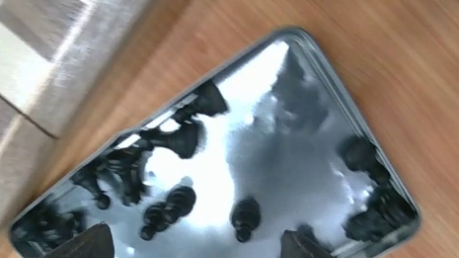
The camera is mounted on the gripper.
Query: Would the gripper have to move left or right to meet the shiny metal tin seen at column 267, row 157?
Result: Right
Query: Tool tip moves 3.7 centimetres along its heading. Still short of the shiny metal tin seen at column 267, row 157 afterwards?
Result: Yes
